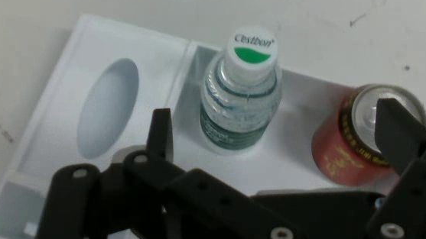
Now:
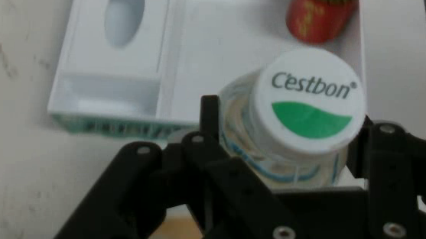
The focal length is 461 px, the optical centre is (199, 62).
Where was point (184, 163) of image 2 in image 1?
on the gripper
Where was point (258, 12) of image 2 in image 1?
[279, 121]
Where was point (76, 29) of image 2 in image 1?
[42, 121]
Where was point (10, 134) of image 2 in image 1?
out of view
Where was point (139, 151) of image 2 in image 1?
on the gripper
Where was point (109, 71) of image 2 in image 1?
hidden
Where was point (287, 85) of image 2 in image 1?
moved
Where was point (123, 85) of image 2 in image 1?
hidden
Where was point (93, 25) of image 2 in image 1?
[64, 119]
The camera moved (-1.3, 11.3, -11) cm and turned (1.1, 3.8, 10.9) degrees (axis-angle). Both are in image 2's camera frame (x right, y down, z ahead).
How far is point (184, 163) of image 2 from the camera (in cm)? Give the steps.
Match in image 1: it moves with the camera, so can't triangulate
Depth ≈ 14.0 cm
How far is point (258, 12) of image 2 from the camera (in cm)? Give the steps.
Match in image 1: (279, 121)
Lens distortion: small
Corrected for the turn = (279, 121) rotated by (-1.1, -3.8, -10.9) degrees = (259, 116)
Shift in y = 116 - 12 = 104 px
Pixels from centre = 116 - 62 = 54 px
Depth = (focal length * move down - pixels from centre * move ahead) / shift = (461 * 11.3 - 54 * (-11)) / 104 = (5209.3 - (-594)) / 104 = 5803.3 / 104 = 55.8 cm
